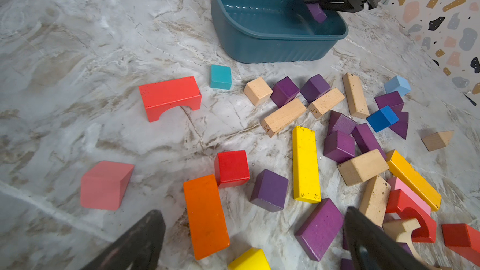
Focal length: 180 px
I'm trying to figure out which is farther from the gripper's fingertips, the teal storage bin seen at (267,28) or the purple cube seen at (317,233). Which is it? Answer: The teal storage bin.
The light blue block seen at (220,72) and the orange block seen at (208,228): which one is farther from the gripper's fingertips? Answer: The light blue block.
